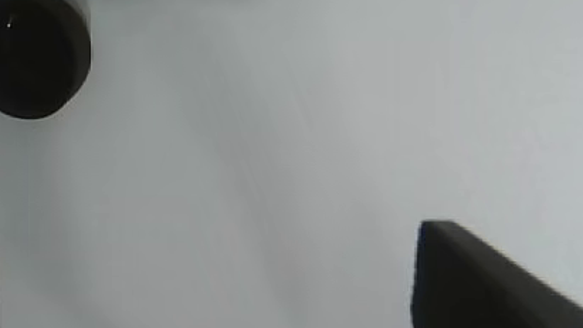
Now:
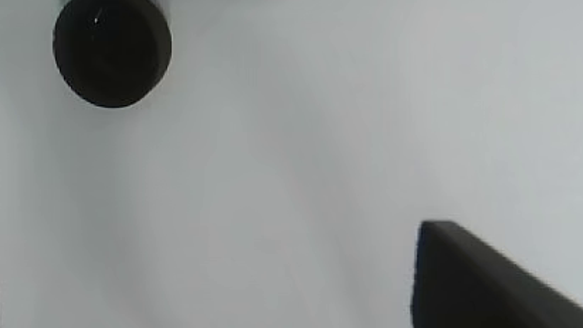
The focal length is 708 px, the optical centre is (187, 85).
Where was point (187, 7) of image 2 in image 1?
[108, 10]
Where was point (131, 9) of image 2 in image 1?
[46, 12]
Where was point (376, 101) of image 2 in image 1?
[307, 107]
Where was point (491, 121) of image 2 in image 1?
[423, 127]
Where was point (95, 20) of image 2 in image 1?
[8, 25]
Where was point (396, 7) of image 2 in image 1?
[325, 10]
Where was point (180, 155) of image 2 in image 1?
[106, 165]
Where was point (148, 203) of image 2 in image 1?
[73, 216]
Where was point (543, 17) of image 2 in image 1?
[475, 20]
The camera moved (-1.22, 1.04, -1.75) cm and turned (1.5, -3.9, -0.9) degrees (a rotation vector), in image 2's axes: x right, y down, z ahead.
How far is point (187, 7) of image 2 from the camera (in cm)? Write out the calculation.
Same point in image 1: (108, 10)
Lens distortion: small
Corrected for the turn = (108, 10) rotated by (-1.5, 3.9, 0.9) degrees = (158, 28)
Disparity in x = 158 − 187 = -29 px
Pixels from centre = 158 − 187 = -29 px
Depth = (focal length × move right − pixels from centre × move ahead) ÷ disparity = (708 × (-1.22) − (-29) × (-1.75)) ÷ (-29) = (-863.76 − 50.75) ÷ (-29) = -914.51 ÷ (-29) = 31.5 cm
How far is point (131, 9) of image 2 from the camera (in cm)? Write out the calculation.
Same point in image 1: (46, 12)
Lens distortion: small
Corrected for the turn = (46, 12) rotated by (-1.5, 3.9, 0.9) degrees = (97, 30)
Disparity in x = 97 − 131 = -34 px
Pixels from centre = 97 − 187 = -90 px
Depth = (focal length × move right − pixels from centre × move ahead) ÷ disparity = (708 × (-1.22) − (-90) × (-1.75)) ÷ (-34) = (-863.76 − 157.5) ÷ (-34) = -1021.26 ÷ (-34) = 30.0 cm
